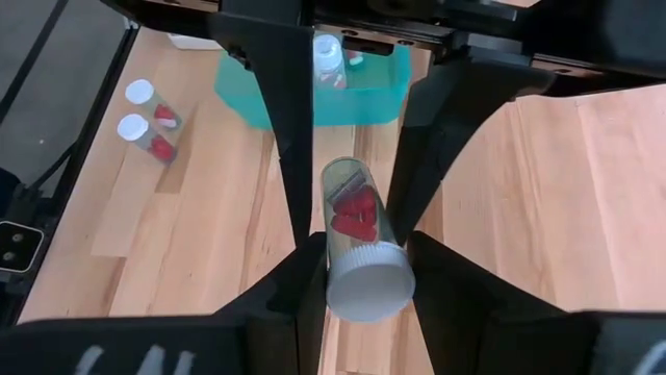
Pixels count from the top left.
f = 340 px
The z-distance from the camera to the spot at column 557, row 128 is 0.325m.
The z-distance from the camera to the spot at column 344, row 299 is 0.095m.
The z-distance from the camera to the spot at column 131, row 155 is 0.379m.
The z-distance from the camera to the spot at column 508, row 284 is 0.070m.
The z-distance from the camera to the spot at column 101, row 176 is 0.374m.
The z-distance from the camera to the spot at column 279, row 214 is 0.330m.
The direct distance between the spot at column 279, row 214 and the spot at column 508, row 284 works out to 0.277m.
